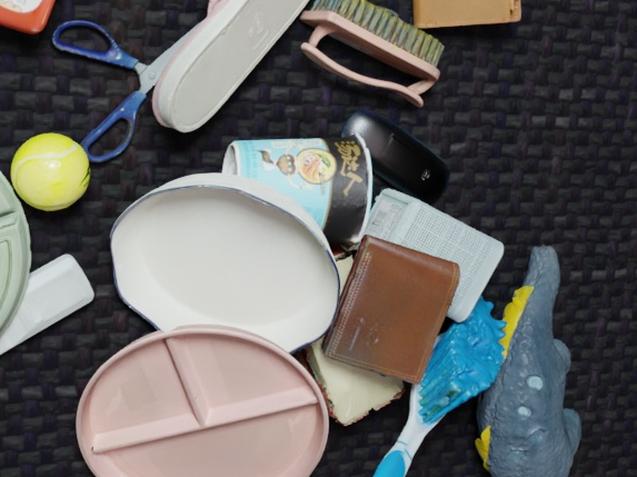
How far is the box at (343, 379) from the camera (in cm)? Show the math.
Edges: (335, 261), (391, 401)
Real span across the line of sight ≈ 14.7 cm
Span in the image = √((391 - 335)² + (401 - 261)²) = 151 px
Focal length ≈ 1020 px
Distance from the camera = focal length · real span / span in the image = 1020 · 14.7 / 151 = 99.3 cm
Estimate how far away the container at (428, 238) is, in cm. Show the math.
Edges: (365, 222), (487, 285)
Real span across the line of sight ≈ 13.5 cm
Span in the image = √((487 - 365)² + (285 - 222)²) = 137 px
Distance from the camera = focal length · real span / span in the image = 1020 · 13.5 / 137 = 100.5 cm
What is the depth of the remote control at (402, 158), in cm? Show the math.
Edges: (344, 124), (444, 191)
Real span across the line of sight ≈ 12.0 cm
Span in the image = √((444 - 344)² + (191 - 124)²) = 120 px
Distance from the camera = focal length · real span / span in the image = 1020 · 12.0 / 120 = 102.0 cm
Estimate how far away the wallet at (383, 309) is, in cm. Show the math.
Edges: (414, 250), (369, 371)
Real span across the line of sight ≈ 12.0 cm
Span in the image = √((414 - 369)² + (371 - 250)²) = 129 px
Distance from the camera = focal length · real span / span in the image = 1020 · 12.0 / 129 = 94.9 cm
